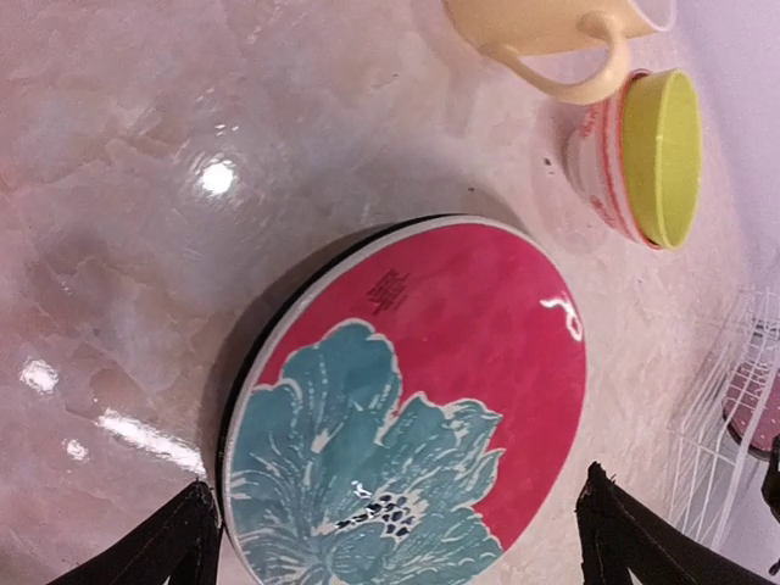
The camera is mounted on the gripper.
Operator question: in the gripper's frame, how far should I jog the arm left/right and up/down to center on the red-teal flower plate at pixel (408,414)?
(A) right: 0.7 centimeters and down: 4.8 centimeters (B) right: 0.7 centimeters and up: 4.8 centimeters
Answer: (A) right: 0.7 centimeters and down: 4.8 centimeters
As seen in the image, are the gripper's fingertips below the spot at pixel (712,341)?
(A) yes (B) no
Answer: (A) yes
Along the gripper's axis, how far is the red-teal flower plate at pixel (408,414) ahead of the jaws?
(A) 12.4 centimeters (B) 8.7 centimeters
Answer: (B) 8.7 centimeters
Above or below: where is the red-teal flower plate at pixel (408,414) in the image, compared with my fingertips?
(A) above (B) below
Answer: (A) above
